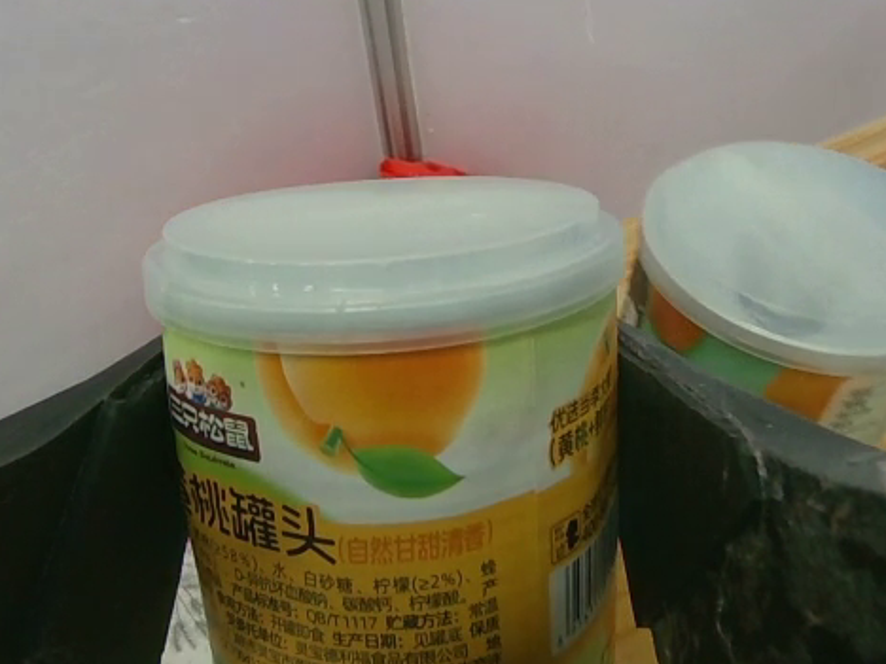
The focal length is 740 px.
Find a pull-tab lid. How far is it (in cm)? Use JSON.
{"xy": [796, 250], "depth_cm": 15.0}
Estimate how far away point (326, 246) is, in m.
0.096
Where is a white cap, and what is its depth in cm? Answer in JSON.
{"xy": [379, 265], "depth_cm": 8.9}
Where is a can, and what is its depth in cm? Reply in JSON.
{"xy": [392, 347], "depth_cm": 8.7}
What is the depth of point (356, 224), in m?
0.107
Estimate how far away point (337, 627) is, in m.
0.094
